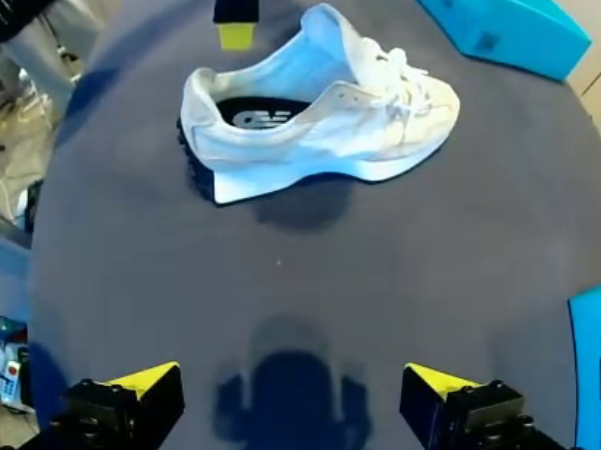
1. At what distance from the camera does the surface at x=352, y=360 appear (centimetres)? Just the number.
24.2
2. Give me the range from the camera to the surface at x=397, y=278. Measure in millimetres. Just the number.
269
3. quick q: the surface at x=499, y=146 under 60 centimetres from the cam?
Yep
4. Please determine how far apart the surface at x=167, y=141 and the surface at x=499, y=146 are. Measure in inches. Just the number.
16.4
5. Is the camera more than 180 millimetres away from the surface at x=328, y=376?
Yep
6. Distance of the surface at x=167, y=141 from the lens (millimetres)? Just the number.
323
